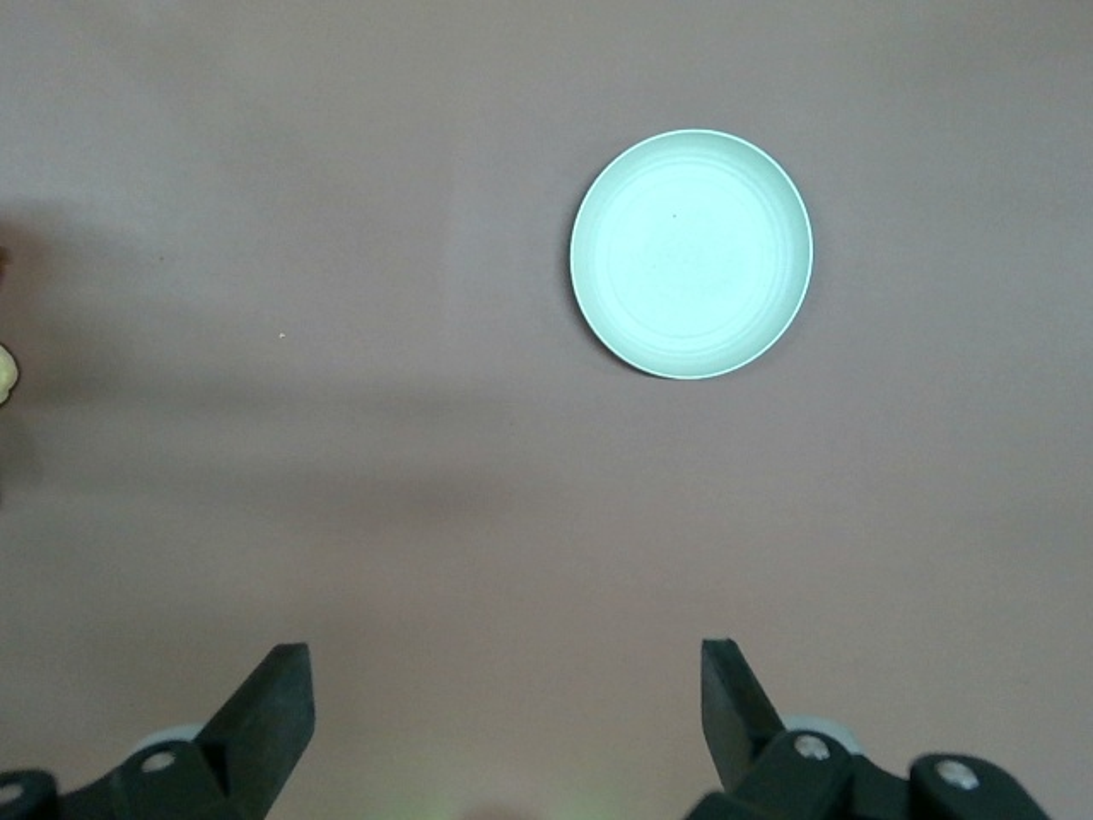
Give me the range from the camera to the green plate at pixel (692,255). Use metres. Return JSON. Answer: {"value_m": 0.624}
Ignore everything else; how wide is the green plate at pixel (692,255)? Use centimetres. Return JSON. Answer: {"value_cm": 22.8}
